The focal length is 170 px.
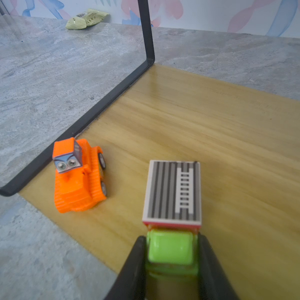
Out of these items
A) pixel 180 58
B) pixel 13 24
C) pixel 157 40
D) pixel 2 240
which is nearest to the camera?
pixel 2 240

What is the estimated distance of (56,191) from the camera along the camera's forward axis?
0.117 metres

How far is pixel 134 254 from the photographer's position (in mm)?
77

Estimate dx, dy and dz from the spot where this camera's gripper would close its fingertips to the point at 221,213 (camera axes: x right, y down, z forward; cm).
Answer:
(3.6, -1.1, 1.2)

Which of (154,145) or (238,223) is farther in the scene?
(154,145)

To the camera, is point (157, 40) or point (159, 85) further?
point (157, 40)

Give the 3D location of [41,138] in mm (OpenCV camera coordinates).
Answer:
(-108, -11, 188)

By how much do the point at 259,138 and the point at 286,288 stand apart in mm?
98

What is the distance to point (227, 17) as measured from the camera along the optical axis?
30.1cm

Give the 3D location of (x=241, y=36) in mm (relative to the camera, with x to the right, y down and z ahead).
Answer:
(159, -187, 276)

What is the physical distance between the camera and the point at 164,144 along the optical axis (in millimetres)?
147

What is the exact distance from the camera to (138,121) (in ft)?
0.550

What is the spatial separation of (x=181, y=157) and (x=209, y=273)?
84 millimetres

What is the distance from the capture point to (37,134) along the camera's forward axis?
0.193 m

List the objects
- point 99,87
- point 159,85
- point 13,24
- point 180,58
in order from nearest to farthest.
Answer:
point 159,85
point 99,87
point 180,58
point 13,24

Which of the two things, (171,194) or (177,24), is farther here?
(177,24)

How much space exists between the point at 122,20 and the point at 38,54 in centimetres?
19.0

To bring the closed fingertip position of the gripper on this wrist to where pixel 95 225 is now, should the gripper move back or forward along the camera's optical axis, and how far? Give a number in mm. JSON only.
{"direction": "forward", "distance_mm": 22}

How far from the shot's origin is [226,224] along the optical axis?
102mm

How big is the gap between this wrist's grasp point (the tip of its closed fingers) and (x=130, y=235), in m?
0.027

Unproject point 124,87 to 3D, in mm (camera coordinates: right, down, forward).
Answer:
(-28, -67, 200)

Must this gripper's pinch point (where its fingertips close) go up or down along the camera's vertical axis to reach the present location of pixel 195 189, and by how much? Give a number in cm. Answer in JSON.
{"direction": "up", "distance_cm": 3.3}

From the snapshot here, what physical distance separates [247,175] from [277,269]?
55 mm

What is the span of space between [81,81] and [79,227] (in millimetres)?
192

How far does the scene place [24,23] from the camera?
1.378ft

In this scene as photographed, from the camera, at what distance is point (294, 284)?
0.261ft

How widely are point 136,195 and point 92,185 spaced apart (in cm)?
2.9
